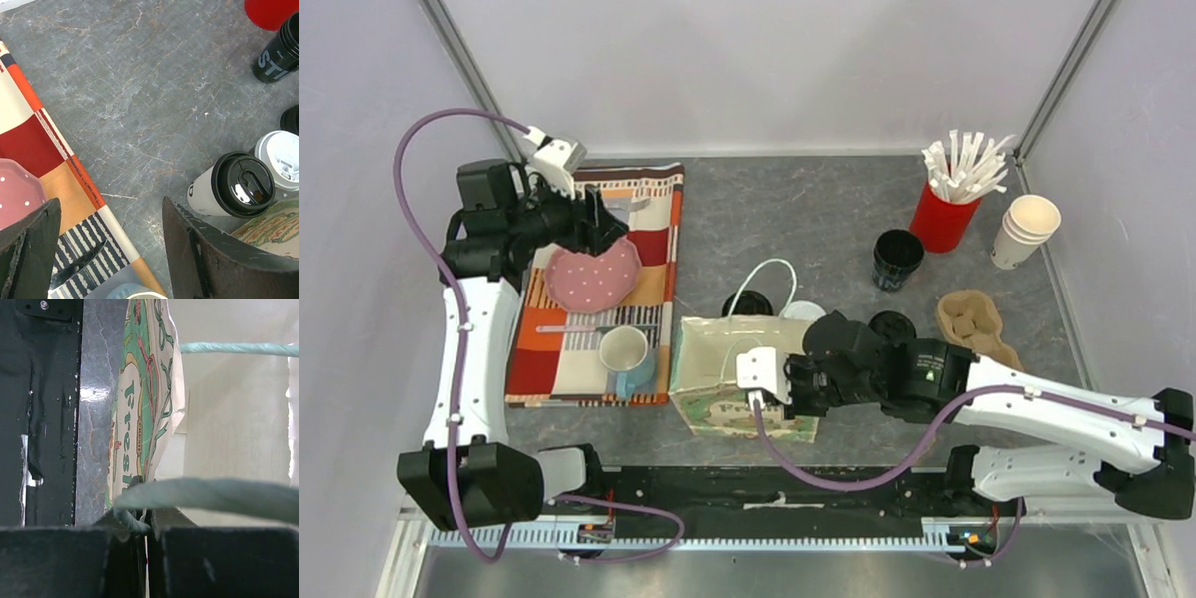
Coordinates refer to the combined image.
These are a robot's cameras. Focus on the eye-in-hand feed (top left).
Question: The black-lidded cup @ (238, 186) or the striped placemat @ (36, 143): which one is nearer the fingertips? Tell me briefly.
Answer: It would be the black-lidded cup.

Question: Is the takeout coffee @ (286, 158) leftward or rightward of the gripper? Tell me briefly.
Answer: Easy: right.

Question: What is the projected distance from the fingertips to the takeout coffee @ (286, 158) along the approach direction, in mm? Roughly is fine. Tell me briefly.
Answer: It's 179 mm.

